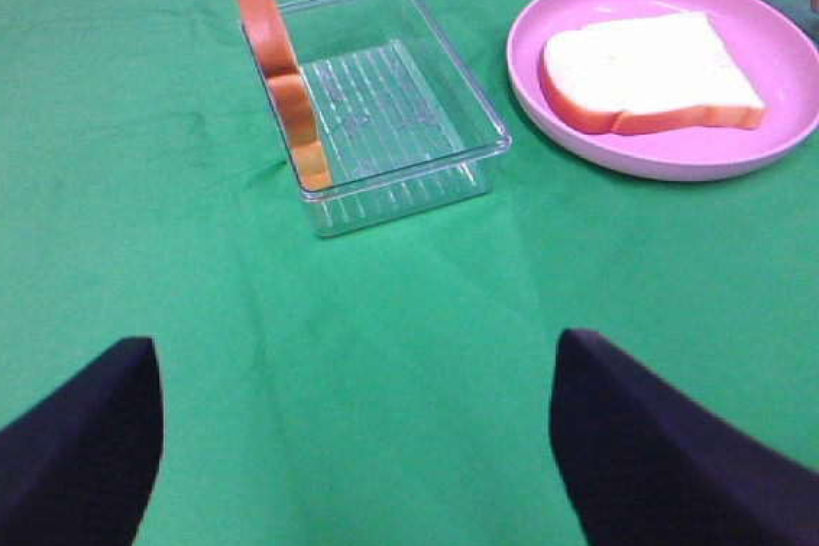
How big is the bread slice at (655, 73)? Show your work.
True size ≈ 13.3 cm
Opposite edges: (540, 79), (738, 69)
Size in pixels = √((738 − 540)² + (79 − 69)²) = 198 px
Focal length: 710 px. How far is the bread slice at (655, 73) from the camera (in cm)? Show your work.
Depth = focal length × true size ÷ size in pixels = 710 × 13.3 ÷ 198 = 47.7 cm
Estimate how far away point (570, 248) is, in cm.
43.3
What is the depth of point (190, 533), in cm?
33.8
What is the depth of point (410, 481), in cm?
34.9
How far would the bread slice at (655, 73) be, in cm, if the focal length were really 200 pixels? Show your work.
Depth = focal length × true size ÷ size in pixels = 200 × 13.3 ÷ 198 = 13.4 cm
